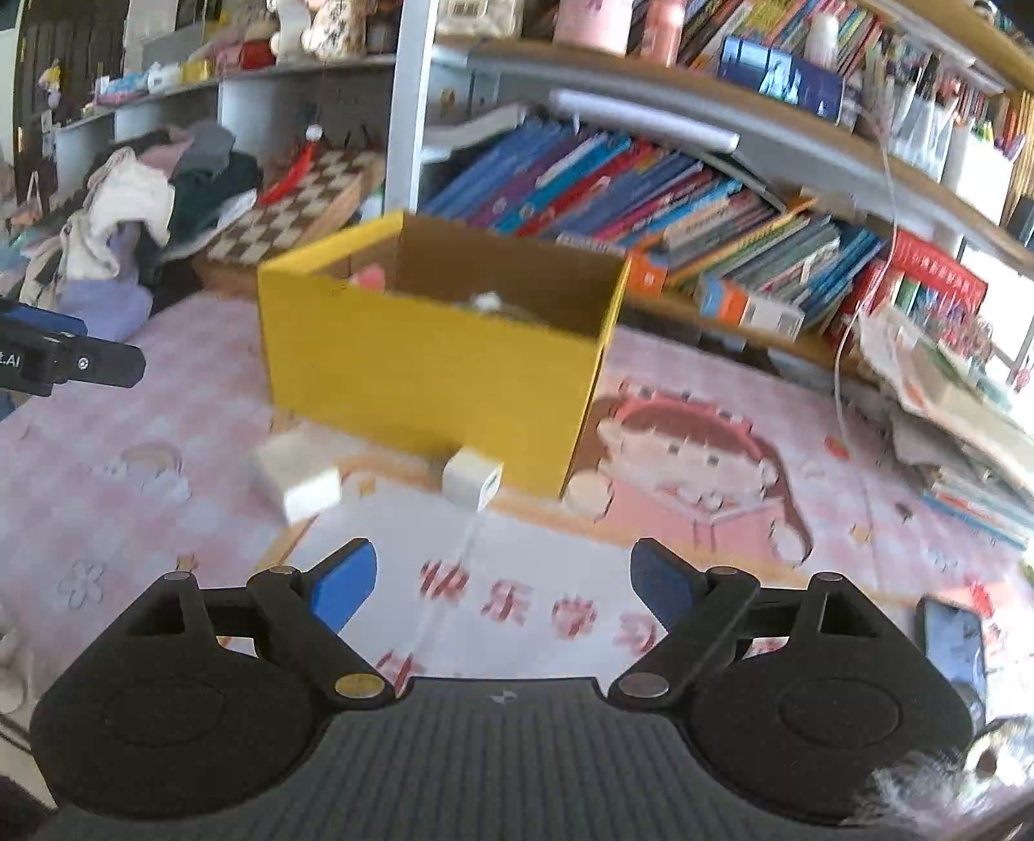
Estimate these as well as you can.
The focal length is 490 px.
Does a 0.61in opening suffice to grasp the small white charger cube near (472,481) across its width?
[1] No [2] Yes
[1] No
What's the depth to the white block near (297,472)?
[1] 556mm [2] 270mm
[2] 270mm
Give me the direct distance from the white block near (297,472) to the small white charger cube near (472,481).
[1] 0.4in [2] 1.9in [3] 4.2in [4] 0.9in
[3] 4.2in
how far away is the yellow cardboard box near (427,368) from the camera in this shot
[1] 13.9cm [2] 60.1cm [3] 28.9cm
[3] 28.9cm
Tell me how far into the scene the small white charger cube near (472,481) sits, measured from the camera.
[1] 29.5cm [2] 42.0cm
[1] 29.5cm
